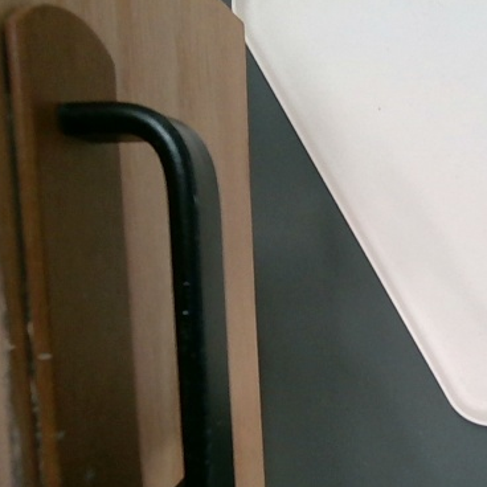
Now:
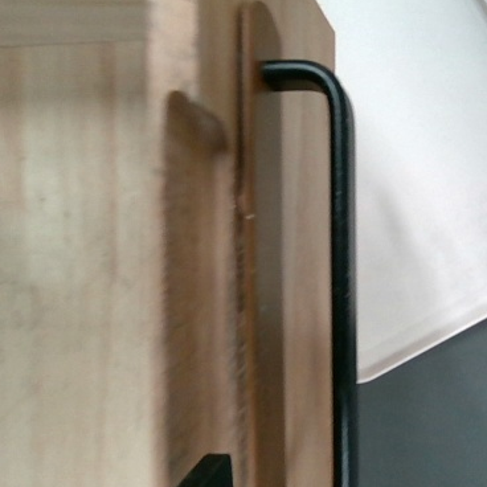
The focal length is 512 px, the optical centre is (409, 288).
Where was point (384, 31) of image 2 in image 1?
out of view
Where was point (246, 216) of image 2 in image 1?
moved
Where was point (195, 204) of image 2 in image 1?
moved
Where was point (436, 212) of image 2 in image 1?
out of view
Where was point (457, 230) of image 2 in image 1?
out of view
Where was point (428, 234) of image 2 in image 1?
out of view
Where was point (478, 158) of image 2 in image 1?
out of view
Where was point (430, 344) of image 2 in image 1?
out of view
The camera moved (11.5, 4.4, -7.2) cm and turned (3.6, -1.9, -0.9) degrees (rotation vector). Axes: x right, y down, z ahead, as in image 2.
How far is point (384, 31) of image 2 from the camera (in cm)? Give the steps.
Same point in image 1: out of view, so can't triangulate
Depth by eye ≈ 42.7 cm
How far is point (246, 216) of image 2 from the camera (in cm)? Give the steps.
Same point in image 1: it moved, so can't triangulate
Depth by eye ≈ 16.7 cm
